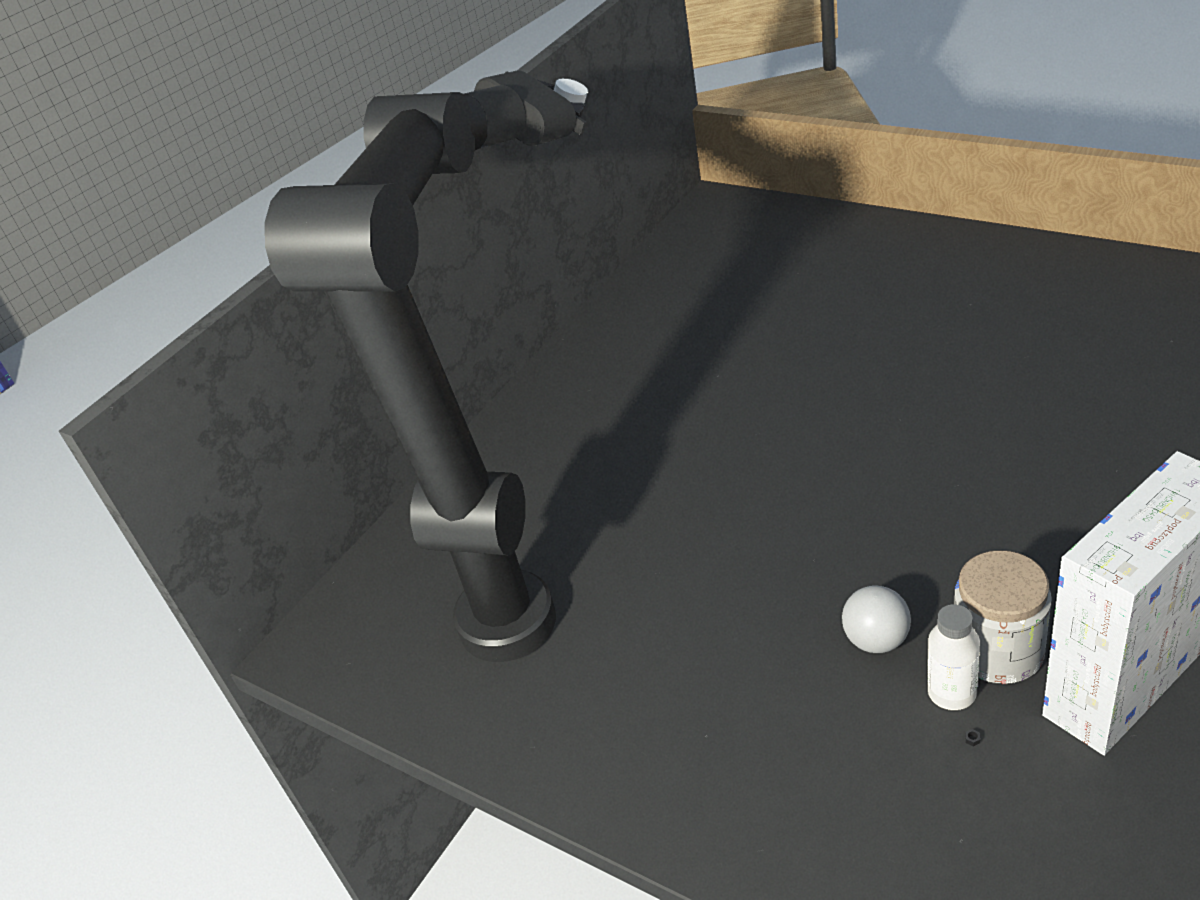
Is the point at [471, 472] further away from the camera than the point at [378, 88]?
no
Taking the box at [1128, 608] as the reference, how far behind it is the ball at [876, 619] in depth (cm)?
21.3 centimetres
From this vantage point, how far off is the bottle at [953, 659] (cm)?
107.1 centimetres
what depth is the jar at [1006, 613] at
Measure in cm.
106.5 centimetres
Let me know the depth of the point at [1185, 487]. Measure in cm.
98.9 centimetres
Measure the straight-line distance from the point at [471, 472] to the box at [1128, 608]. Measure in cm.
57.7 centimetres
